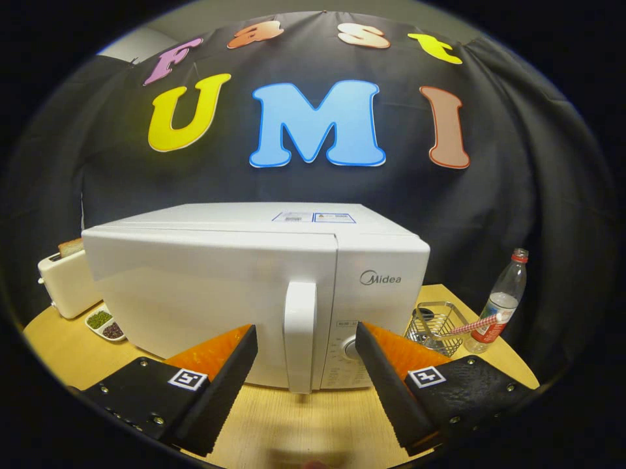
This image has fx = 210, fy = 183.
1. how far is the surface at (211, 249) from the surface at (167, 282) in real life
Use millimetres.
~65 mm.
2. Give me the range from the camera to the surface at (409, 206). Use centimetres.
~50.5 cm.
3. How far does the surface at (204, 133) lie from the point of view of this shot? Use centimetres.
~49.5 cm.
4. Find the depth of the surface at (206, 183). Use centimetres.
~52.7 cm.
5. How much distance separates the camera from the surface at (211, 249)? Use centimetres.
~13.6 cm.
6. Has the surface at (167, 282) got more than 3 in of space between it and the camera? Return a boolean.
True
